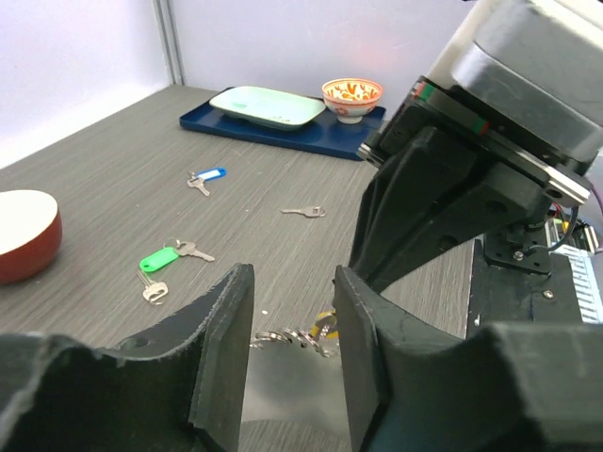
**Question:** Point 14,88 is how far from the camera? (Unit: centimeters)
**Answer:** Roughly 59.2 centimeters.

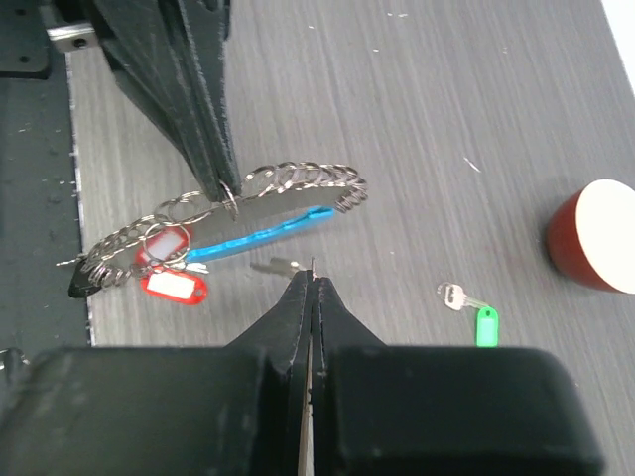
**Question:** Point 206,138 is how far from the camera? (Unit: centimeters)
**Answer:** Roughly 16.0 centimeters.

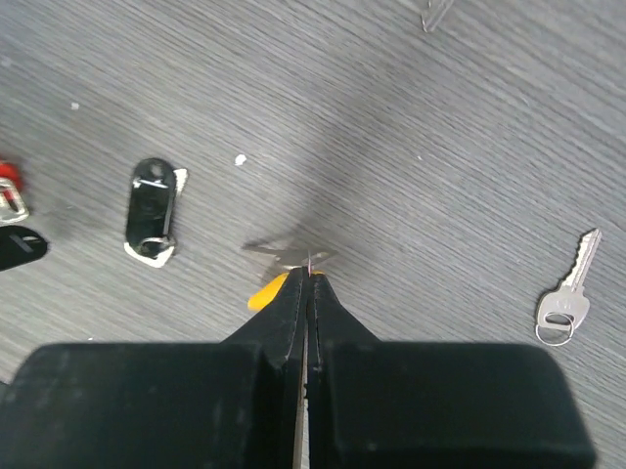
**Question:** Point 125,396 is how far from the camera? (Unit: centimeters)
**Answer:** Roughly 3.1 centimeters.

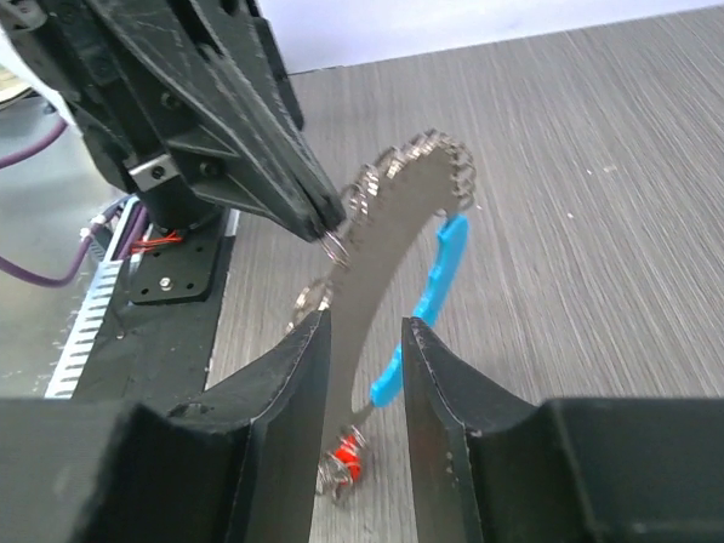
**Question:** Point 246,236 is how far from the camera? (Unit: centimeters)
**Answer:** Roughly 42.8 centimeters.

